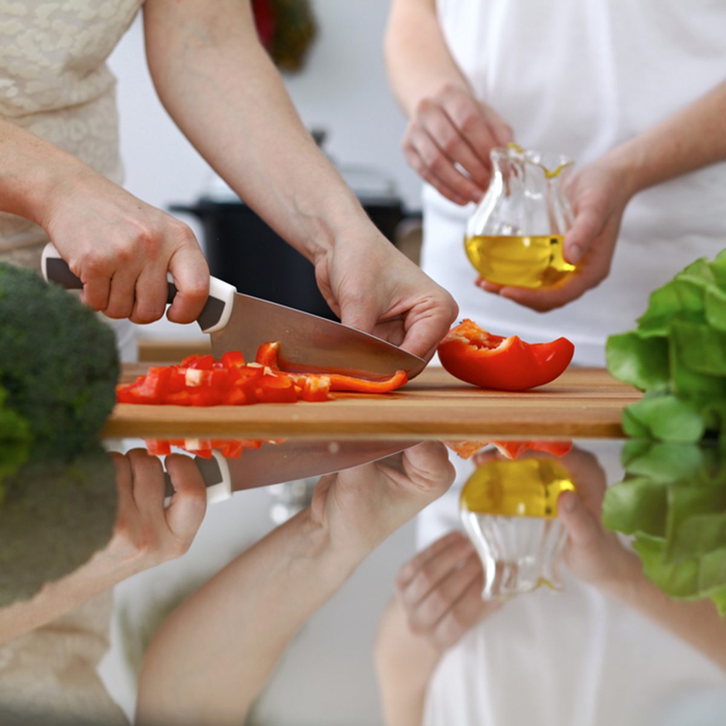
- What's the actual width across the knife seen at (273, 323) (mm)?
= 42
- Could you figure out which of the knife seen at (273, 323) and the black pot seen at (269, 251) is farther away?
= black pot
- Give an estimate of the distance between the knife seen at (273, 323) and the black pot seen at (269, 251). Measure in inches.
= 44.8
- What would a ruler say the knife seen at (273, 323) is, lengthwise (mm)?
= 279
